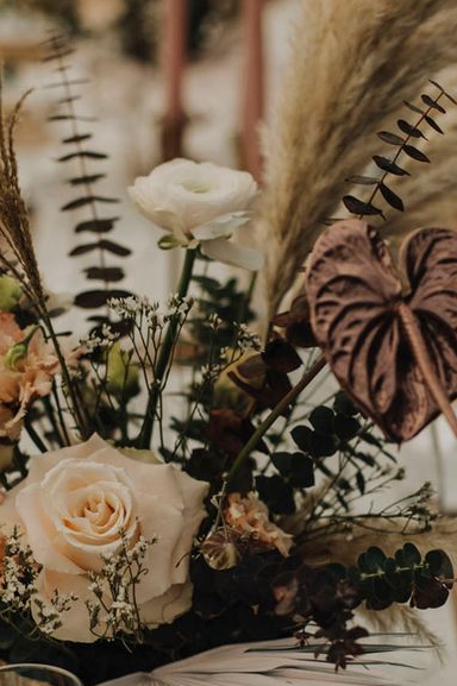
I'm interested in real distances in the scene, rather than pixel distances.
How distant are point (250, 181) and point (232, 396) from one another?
6.8 inches

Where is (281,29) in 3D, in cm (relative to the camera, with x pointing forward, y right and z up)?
(309, 11, 66)

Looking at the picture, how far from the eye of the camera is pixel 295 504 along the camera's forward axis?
1.01 metres

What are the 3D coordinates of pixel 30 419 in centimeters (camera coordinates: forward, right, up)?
(104, -14, -5)

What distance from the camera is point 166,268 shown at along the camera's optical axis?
209 centimetres

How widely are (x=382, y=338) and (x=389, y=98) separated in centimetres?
24

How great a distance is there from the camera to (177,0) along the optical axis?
2049 mm

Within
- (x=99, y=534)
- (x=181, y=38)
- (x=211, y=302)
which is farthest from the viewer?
(x=181, y=38)

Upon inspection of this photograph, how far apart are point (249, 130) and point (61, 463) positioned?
4.11 feet

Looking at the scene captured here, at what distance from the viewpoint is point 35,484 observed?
0.93 m

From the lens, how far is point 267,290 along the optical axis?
39.7 inches

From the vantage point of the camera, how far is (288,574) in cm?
86

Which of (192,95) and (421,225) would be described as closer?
(421,225)

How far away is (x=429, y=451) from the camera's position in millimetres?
1647

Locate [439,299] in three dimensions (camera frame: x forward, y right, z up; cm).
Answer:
(79, 12, 2)

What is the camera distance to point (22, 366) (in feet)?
3.16

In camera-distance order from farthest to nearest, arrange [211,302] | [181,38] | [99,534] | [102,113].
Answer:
[102,113] → [181,38] → [211,302] → [99,534]

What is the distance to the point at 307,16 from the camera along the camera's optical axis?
966mm

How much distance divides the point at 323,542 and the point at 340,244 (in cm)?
29

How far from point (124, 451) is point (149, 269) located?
3.79 ft

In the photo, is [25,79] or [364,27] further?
[25,79]

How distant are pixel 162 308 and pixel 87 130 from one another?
5.11 ft

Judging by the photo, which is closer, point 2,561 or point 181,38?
point 2,561
